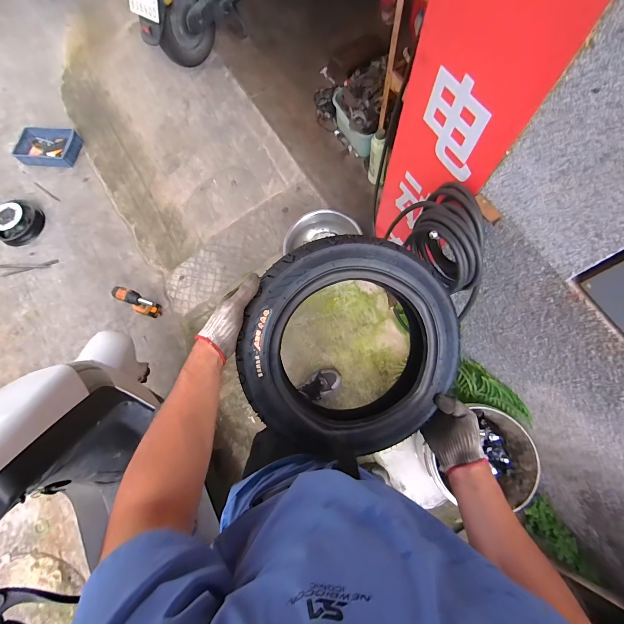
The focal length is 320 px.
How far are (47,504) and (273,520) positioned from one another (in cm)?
184.0

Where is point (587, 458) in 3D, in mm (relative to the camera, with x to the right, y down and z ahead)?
(735, 389, 821)

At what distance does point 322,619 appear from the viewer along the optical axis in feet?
0.585

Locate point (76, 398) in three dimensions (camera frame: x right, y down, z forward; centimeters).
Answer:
(-58.5, 21.6, 79.3)

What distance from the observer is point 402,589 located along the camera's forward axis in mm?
201

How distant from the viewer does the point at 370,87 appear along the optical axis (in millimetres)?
1536

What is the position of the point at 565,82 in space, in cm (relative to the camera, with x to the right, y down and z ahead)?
(35.4, -32.2, 43.8)

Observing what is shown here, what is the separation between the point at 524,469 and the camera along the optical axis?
3.332ft

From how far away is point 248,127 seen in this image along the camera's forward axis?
1919 millimetres

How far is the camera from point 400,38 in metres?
1.178

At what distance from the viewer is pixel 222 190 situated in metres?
1.835

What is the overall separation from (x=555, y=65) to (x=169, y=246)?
6.155 ft

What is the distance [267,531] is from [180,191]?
2018mm

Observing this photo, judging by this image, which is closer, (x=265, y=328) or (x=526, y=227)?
(x=265, y=328)

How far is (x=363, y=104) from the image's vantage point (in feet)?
5.195

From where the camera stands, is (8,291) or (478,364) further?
(8,291)

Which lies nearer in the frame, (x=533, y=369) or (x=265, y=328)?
(x=265, y=328)

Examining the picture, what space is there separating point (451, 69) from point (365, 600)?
30.39 inches

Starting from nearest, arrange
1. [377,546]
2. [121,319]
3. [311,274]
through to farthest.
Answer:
[377,546] < [311,274] < [121,319]

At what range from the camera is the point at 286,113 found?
1952 millimetres

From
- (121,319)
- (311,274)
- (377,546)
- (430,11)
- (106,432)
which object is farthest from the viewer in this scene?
(121,319)

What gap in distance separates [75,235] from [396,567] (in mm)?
2422

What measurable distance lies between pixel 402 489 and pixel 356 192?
144.7 cm
